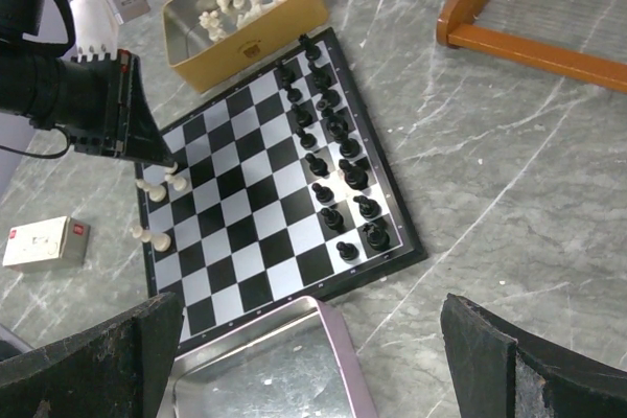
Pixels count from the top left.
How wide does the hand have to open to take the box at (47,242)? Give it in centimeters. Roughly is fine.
approx. 6 cm

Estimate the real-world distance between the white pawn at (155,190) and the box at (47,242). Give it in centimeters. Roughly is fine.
approx. 16 cm

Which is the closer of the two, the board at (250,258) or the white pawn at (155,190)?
the board

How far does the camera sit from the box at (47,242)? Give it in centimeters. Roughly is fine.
approx. 55 cm

